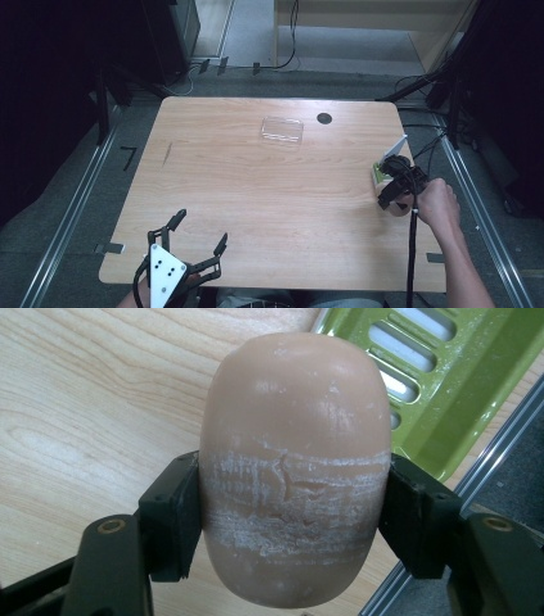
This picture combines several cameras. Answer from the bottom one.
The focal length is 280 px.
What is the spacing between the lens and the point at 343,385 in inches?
2.62

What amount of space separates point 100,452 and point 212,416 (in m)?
0.120

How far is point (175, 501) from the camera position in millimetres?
67

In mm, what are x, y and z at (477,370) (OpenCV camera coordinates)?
(106, -47, 142)

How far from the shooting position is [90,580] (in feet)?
0.167

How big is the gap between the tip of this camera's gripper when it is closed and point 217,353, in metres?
0.082

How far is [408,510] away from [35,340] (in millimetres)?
185

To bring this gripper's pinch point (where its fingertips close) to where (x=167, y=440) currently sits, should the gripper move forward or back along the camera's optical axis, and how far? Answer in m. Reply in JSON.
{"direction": "forward", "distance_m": 0.048}

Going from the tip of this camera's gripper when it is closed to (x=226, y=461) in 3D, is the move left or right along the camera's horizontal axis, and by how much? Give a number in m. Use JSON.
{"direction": "left", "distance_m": 0.020}

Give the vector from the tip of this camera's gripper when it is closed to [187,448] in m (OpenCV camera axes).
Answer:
(-0.057, -0.014, 0.050)

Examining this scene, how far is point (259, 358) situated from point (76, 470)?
0.492 ft

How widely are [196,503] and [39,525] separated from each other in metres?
0.153

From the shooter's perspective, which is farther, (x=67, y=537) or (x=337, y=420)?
(x=67, y=537)

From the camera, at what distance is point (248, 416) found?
67 millimetres

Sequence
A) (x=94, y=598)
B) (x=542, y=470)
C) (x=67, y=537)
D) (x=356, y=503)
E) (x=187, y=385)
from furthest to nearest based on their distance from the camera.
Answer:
(x=542, y=470) > (x=67, y=537) > (x=187, y=385) > (x=356, y=503) > (x=94, y=598)

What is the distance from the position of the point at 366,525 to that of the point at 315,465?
2.6 centimetres

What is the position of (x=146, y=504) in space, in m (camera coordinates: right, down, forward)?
(-0.029, 0.010, 0.066)

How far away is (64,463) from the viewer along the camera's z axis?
16.0cm

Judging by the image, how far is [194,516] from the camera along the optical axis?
0.079 metres

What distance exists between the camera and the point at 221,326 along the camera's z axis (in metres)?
0.144

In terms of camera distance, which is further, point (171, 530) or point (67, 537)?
point (67, 537)

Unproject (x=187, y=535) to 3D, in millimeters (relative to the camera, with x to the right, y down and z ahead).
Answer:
(-22, 20, 74)

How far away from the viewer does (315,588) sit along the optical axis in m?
0.079

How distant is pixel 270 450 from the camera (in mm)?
68

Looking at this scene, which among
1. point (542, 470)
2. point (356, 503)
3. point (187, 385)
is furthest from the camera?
point (542, 470)

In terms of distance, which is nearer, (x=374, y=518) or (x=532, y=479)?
(x=374, y=518)
